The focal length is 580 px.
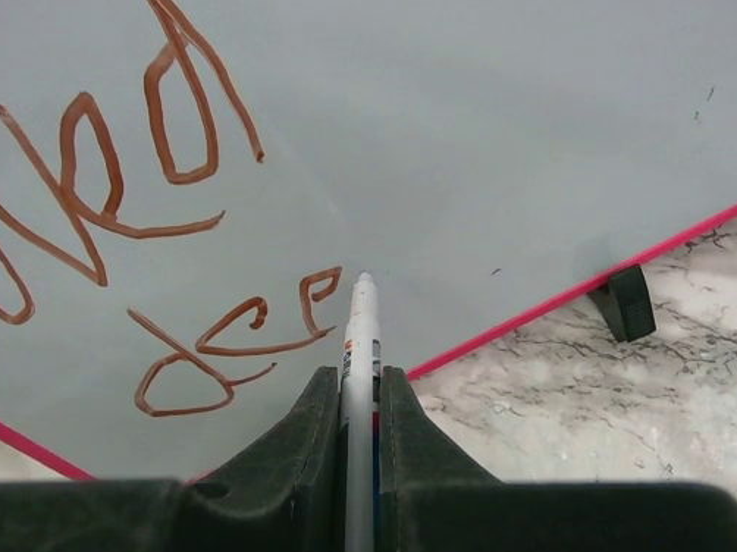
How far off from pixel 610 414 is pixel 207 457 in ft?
0.569

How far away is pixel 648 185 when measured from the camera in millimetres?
214

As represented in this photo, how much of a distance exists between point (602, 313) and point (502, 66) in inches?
5.02

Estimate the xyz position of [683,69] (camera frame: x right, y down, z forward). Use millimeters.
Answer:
(103, -68, 188)

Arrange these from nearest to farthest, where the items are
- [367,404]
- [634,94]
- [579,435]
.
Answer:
[367,404], [634,94], [579,435]

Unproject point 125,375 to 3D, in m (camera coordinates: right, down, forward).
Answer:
(-0.087, 0.036, 0.208)

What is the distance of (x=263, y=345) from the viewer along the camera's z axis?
0.215 meters

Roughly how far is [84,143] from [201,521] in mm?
146

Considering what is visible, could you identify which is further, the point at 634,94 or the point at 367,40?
the point at 634,94

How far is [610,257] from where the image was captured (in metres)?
0.232

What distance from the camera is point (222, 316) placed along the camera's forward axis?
0.665 ft

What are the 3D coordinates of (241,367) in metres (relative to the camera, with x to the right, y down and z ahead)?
(-0.048, 0.035, 0.219)

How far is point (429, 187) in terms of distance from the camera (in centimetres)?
19.1

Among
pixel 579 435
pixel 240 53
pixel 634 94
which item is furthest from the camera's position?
pixel 579 435

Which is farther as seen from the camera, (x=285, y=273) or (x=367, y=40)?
(x=285, y=273)

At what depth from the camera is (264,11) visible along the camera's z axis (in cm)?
14.8

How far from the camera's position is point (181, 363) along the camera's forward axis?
0.211 m

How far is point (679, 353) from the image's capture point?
241 mm

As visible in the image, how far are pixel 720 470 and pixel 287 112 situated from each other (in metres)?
0.215

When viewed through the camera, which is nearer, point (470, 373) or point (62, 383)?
point (62, 383)

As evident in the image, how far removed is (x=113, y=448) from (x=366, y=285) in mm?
130

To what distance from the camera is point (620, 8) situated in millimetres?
170

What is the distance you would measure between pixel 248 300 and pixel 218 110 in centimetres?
6.7
